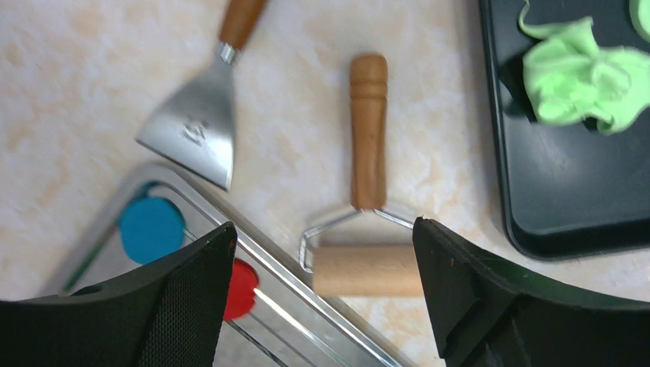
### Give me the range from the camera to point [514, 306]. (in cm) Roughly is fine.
Depth: 7 centimeters.

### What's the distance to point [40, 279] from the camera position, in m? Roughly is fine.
It's about 0.33 meters away.

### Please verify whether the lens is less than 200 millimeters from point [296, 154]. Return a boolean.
False

